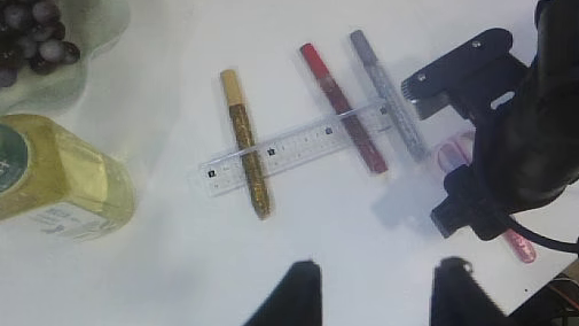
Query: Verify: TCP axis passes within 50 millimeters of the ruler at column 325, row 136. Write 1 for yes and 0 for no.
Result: 0
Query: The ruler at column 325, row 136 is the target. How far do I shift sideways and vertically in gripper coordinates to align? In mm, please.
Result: To line the gripper up with the ruler at column 325, row 136 in its own frame, it should move 41 millimeters to the left and 86 millimeters down.
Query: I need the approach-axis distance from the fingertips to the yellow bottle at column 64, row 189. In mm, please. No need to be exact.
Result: Around 201 millimeters forward.
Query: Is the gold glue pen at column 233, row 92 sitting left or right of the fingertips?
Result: Left!
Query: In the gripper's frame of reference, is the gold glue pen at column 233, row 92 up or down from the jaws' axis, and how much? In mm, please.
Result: For the arm to point straight at the gold glue pen at column 233, row 92, its up/down shift in gripper coordinates is 52 millimeters down.
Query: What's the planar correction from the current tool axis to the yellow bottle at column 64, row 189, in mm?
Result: Shift 182 millimeters to the left and 68 millimeters down.
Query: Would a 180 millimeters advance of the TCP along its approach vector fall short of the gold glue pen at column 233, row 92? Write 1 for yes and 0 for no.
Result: 1
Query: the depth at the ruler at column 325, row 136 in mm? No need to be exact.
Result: Close to 476 millimeters.
